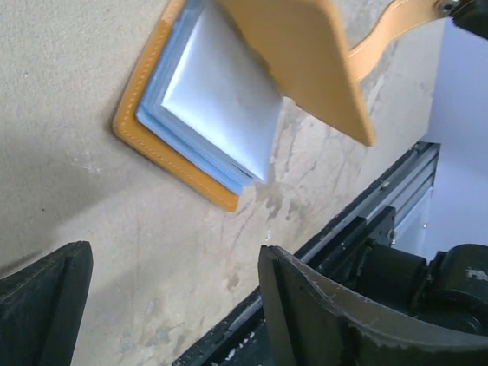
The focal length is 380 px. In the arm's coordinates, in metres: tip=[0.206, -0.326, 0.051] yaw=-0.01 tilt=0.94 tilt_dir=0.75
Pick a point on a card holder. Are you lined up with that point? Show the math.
Card holder: pixel (289, 23)
Spot straight below the gripper: (111, 224)
Error right in the image: about 0.051 m
Error up in the image: about 0.089 m
Image right, in the arm's axes = (cos(yaw), sin(yaw)) = (cos(-0.01), sin(-0.01)) = (1.000, -0.010)
Image up, in the arm's axes = (-sin(yaw), cos(yaw)) = (0.010, 1.000)
Move = error right * image right + error up * image up = 0.051 * (1.000, -0.010) + 0.089 * (0.010, 1.000) = (0.052, 0.088) m
New position = tip + move = (0.206, -0.326) + (0.052, 0.088) = (0.258, -0.238) m
Length of the move = sqrt(0.052^2 + 0.088^2) = 0.102 m
Lined up (within 0.02 m)? 0.102 >= 0.02, so no
